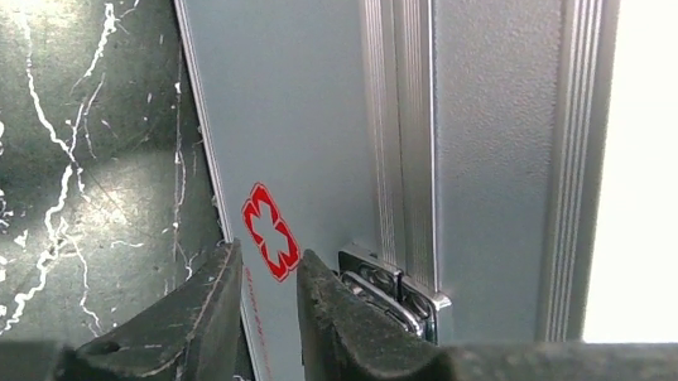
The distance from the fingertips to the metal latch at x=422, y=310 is 50 mm.
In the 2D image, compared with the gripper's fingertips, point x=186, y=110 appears higher.
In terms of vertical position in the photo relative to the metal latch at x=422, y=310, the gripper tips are further up.
